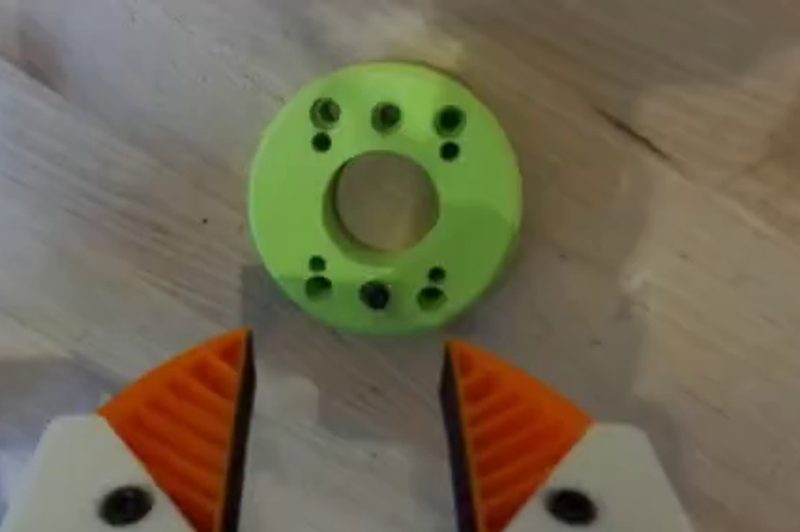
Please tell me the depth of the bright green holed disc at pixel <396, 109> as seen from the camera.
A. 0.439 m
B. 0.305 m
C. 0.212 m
C.
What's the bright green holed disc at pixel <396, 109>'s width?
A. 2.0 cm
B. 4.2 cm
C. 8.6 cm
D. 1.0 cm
C.
